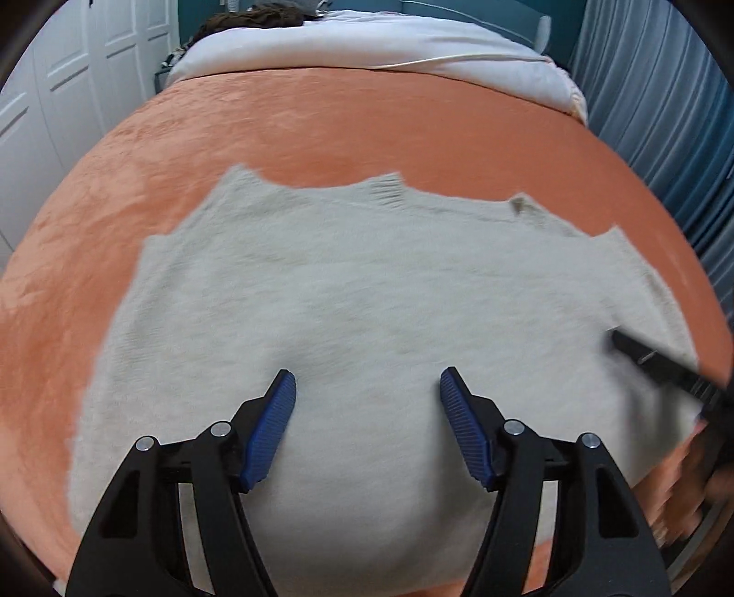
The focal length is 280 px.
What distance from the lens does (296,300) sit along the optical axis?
0.14m

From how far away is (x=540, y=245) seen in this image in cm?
19.6

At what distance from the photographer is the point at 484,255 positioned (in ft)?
0.59

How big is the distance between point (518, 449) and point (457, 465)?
0.05 metres

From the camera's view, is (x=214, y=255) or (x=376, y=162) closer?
(x=214, y=255)

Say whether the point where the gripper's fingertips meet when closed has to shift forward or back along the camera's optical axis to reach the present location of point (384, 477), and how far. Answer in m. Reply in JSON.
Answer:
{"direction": "back", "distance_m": 0.031}

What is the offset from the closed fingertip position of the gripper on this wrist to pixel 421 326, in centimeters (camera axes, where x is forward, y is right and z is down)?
(1.3, 2.8, -2.1)

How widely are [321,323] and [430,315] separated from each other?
57mm

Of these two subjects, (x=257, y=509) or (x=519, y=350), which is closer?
(x=257, y=509)

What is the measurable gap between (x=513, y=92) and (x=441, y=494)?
1189 millimetres

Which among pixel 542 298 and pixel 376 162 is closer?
pixel 542 298

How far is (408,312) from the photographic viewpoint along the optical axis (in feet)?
0.48

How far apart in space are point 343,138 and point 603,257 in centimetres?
32.3

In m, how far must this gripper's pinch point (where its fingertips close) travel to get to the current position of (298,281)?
0.06

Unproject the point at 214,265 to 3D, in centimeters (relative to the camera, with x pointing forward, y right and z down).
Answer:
(14.8, -8.9, -2.0)

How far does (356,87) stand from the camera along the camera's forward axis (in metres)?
0.46

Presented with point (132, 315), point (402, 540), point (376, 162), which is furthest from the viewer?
point (376, 162)

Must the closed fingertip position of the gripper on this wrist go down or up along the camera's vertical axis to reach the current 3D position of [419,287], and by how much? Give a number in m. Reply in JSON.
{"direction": "up", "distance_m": 0.042}

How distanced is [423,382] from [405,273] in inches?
2.55

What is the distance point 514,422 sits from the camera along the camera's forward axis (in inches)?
2.86

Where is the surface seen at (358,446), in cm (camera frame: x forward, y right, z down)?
(10.6, -0.4, 6.1)

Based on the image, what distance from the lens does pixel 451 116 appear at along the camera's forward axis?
16.45 inches

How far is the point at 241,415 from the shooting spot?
0.265 feet

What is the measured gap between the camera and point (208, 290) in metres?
0.14

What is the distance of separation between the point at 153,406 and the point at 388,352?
11.9 cm

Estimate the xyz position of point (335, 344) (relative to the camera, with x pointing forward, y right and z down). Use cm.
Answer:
(13.2, -1.5, 2.1)

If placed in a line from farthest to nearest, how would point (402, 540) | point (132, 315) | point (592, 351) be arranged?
point (592, 351) > point (132, 315) > point (402, 540)
